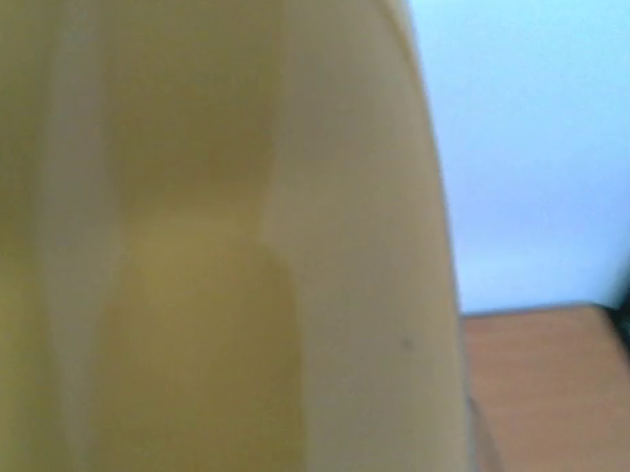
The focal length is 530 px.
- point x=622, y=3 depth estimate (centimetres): 37
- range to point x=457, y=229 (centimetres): 52
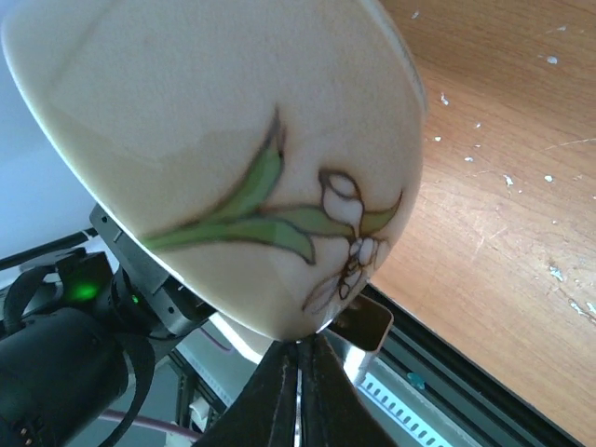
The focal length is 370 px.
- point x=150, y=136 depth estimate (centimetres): 6
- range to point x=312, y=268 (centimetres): 8
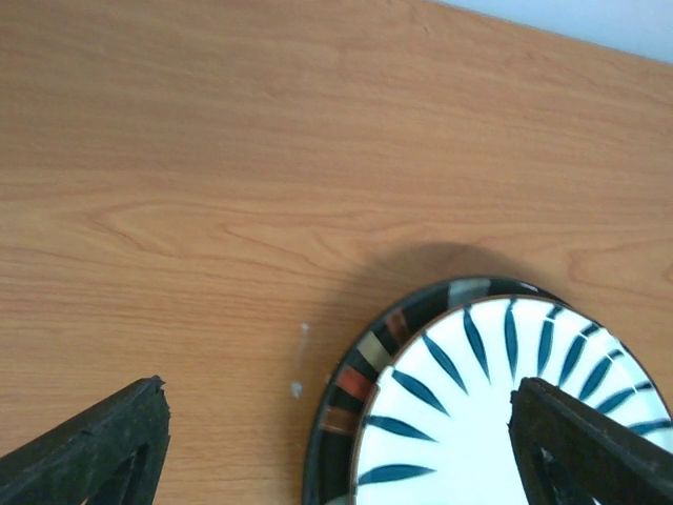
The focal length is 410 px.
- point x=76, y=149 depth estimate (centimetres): 23
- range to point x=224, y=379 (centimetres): 22
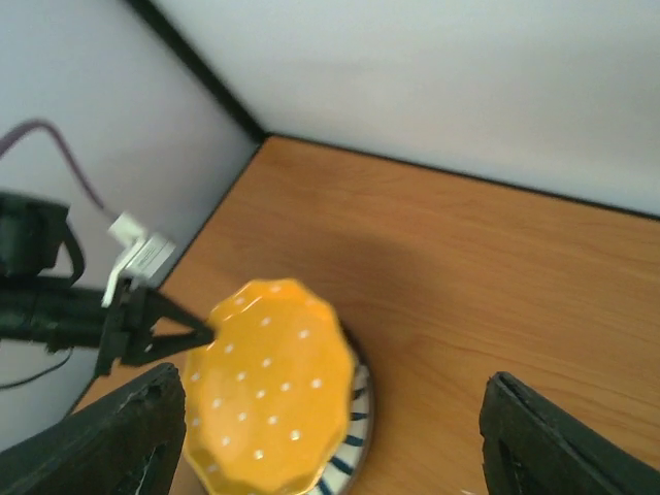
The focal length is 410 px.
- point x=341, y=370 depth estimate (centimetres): 34
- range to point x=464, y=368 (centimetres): 37
